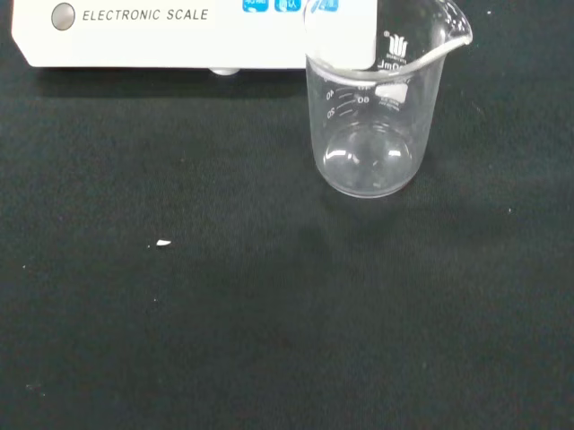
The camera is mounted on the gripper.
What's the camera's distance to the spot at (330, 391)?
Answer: 20.1 cm
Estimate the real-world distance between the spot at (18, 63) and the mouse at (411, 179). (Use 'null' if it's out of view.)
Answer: null
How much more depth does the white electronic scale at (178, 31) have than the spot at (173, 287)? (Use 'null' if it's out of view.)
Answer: 4.7 cm
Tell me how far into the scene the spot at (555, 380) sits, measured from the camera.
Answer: 19.7 cm
